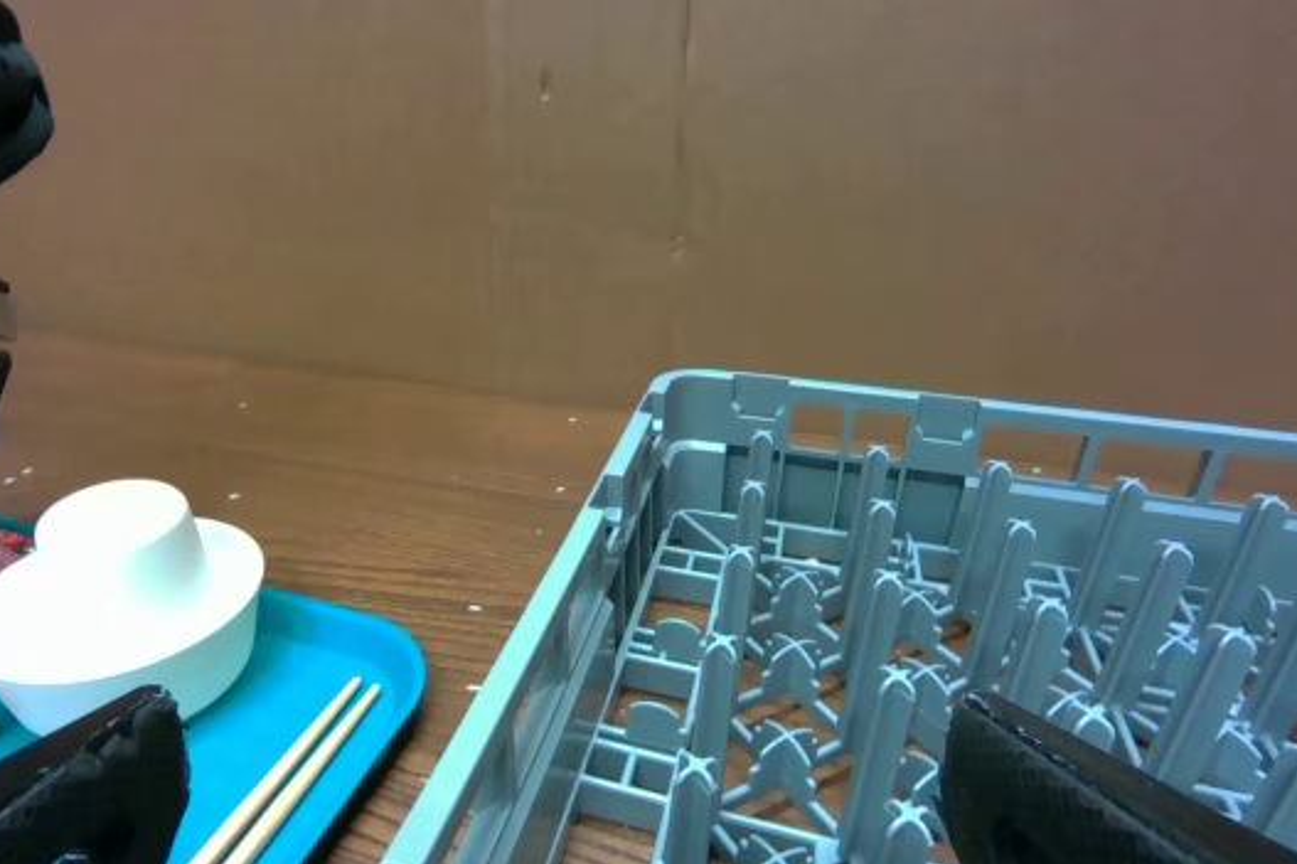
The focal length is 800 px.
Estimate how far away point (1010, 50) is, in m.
0.470
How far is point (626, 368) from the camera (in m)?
0.631
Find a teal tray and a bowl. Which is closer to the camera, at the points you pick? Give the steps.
Teal tray: at (326, 643), depth ~ 38.7 cm
Bowl: at (116, 614), depth ~ 31.9 cm
Compare the depths: 31.9 < 38.7
Closer: bowl
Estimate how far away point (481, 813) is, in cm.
21.2
